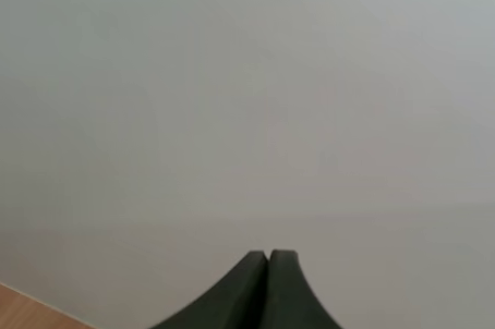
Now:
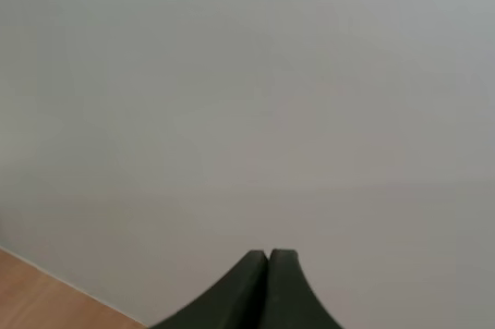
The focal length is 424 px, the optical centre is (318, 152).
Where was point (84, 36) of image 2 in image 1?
[65, 97]
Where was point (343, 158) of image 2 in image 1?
[282, 195]
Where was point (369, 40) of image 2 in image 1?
[296, 109]
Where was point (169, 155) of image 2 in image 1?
[138, 191]
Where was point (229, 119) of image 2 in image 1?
[189, 164]
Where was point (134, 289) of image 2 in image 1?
[106, 305]
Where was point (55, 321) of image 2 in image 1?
out of view
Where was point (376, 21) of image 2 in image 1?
[301, 95]
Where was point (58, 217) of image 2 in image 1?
[35, 244]
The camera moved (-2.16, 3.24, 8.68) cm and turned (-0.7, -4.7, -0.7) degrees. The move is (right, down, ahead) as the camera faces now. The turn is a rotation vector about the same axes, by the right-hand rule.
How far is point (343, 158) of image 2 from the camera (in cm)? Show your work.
Match in image 1: (282, 195)
Lens distortion: small
Without the rotation = (282, 195) rotated by (0.7, 4.7, 0.7) degrees = (316, 189)
Parallax in y = 189 - 158 = 31 px
Pixels from centre = 189 - 152 = 37 px
Depth = (focal length * move down - pixels from centre * move ahead) / parallax = (424 * 3.24 - 37 * 8.68) / 31 = (1373.76 - 321.16) / 31 = 1052.6 / 31 = 34.0 cm
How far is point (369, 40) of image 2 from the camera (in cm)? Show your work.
Match in image 1: (296, 109)
Lens distortion: small
Without the rotation = (296, 109) rotated by (0.7, 4.7, 0.7) degrees = (331, 104)
Parallax in y = 104 - 40 = 64 px
Pixels from centre = 104 - 152 = -48 px
Depth = (focal length * move down - pixels from centre * move ahead) / parallax = (424 * 3.24 - (-48) * 8.68) / 64 = (1373.76 - (-416.64)) / 64 = 1790.4 / 64 = 28.0 cm
